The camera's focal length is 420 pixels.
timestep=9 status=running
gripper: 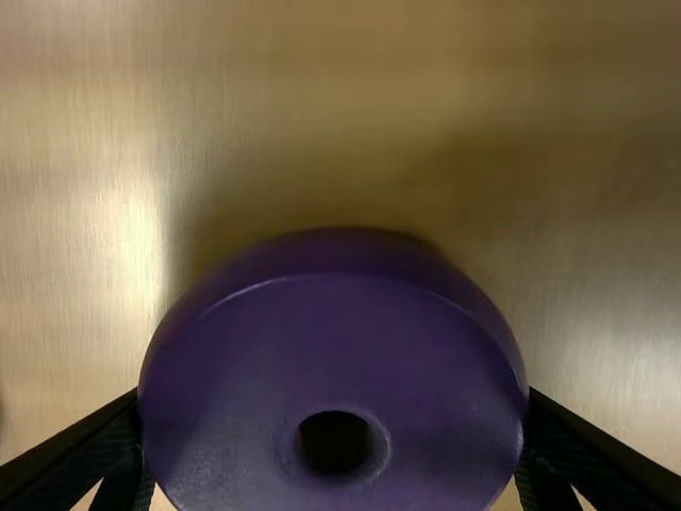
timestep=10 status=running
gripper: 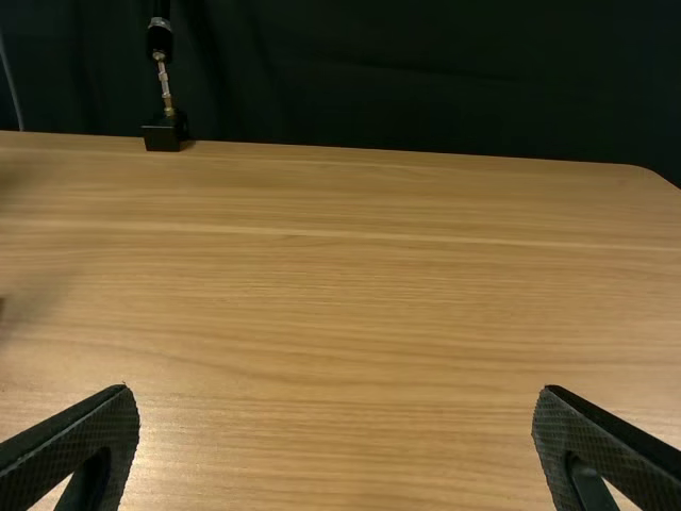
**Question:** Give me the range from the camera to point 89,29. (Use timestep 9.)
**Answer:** 6.7 centimeters, roughly.

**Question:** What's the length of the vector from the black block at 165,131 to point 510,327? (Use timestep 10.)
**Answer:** That's roughly 48.3 centimeters.

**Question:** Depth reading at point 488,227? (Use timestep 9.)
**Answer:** About 8.2 centimeters.

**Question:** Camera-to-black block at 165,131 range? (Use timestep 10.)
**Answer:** It's 55.0 centimeters away.

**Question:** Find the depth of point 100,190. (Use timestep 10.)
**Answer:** That's 46.9 centimeters.

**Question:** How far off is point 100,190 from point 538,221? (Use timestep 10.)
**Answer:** Looks like 49.8 centimeters.

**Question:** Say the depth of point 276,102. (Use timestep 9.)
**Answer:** Depth: 7.2 centimeters.

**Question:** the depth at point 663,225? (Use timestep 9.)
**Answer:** The depth is 8.3 centimeters.

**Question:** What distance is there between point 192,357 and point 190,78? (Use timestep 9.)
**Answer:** About 4.7 centimeters, straight-line.

